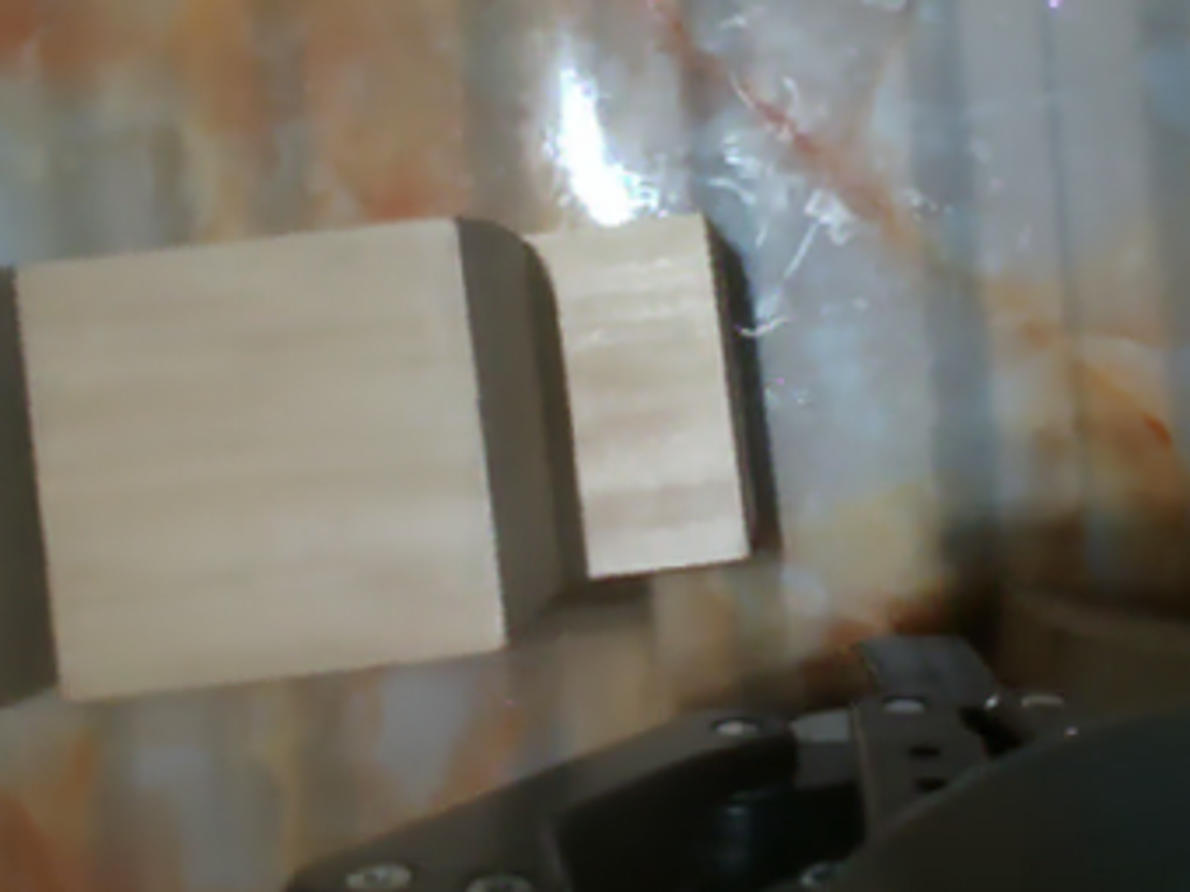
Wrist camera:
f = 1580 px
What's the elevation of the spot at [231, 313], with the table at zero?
Relative to the table, the height of the spot at [231, 313] is 11.6 centimeters.

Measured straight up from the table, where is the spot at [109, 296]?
The spot at [109, 296] is 11.6 centimeters above the table.

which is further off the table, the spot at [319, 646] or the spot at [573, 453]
The one that's higher is the spot at [319, 646].

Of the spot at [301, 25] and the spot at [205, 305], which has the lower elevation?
The one that's lower is the spot at [301, 25].

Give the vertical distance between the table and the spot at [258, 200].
Relative to the table, the height of the spot at [258, 200] is 0.0 centimeters.

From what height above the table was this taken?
The lens's height over the table is 32.0 centimeters.

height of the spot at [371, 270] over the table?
Measured up from the table, the spot at [371, 270] is at 11.5 centimeters.

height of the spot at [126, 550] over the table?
The spot at [126, 550] is 11.6 centimeters above the table.

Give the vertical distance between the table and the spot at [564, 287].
Relative to the table, the height of the spot at [564, 287] is 5.8 centimeters.

